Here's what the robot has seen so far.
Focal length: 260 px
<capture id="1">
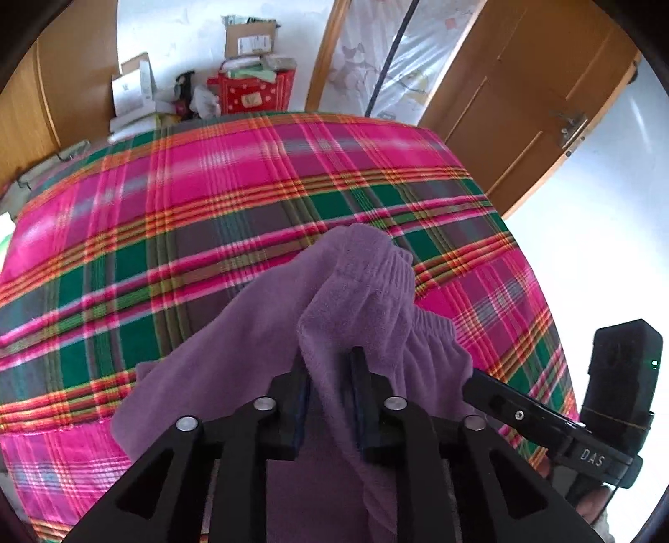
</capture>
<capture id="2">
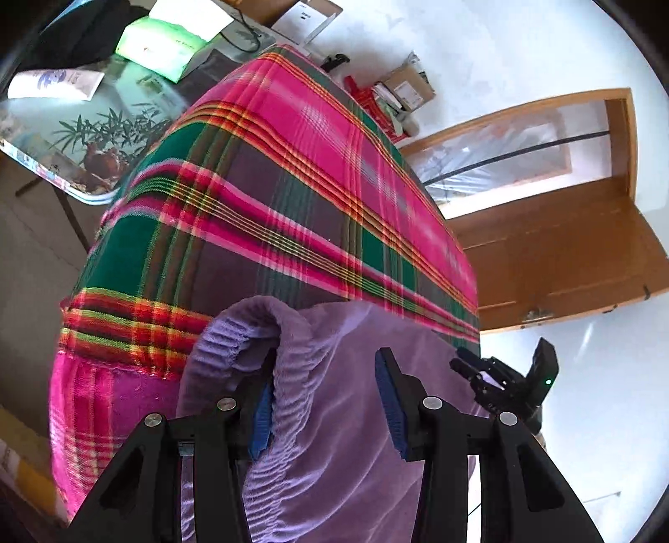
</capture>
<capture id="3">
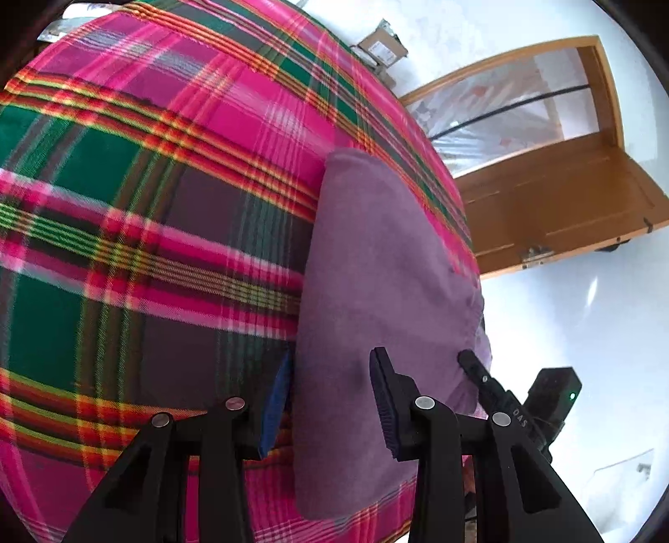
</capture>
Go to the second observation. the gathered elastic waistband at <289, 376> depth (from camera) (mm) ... 101
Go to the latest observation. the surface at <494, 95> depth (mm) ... 1068
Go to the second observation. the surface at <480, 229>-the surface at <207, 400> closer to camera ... surface at <207, 400>
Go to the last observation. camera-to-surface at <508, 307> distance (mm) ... 1190
